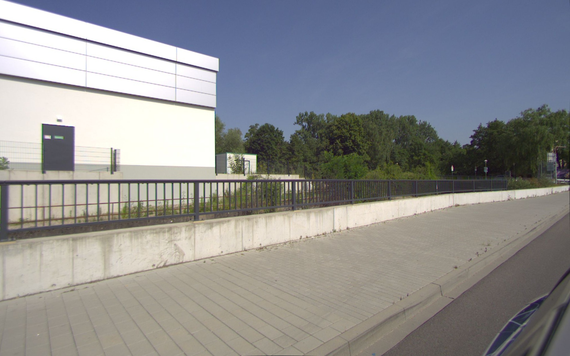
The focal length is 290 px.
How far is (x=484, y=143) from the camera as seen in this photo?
2879 inches

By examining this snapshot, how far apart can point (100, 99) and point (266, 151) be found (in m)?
50.5

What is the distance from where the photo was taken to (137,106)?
1552cm

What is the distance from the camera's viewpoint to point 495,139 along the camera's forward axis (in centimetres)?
7192

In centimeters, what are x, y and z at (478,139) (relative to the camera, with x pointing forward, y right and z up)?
(7683, 5148, 888)

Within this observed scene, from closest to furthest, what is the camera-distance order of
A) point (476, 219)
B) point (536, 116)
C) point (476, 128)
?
1. point (476, 219)
2. point (536, 116)
3. point (476, 128)

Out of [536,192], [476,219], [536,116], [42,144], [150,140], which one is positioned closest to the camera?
[476,219]

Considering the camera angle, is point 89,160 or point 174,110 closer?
point 89,160

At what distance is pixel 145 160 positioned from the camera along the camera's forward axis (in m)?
15.7

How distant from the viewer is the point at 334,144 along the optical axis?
7524cm

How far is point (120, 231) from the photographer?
10952 mm

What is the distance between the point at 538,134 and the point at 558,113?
553 centimetres

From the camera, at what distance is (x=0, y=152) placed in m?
12.3

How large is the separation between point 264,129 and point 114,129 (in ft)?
170

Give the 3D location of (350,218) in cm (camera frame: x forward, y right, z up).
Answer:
(809, 190, -115)

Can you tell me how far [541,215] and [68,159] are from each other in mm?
19512

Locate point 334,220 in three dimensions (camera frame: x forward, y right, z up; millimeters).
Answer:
(7541, 1351, -1135)

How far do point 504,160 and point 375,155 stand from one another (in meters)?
28.3

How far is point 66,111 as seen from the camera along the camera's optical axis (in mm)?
13659

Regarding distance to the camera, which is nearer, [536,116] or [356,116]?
[536,116]

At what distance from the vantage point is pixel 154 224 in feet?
39.4

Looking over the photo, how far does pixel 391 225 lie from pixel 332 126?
70418mm
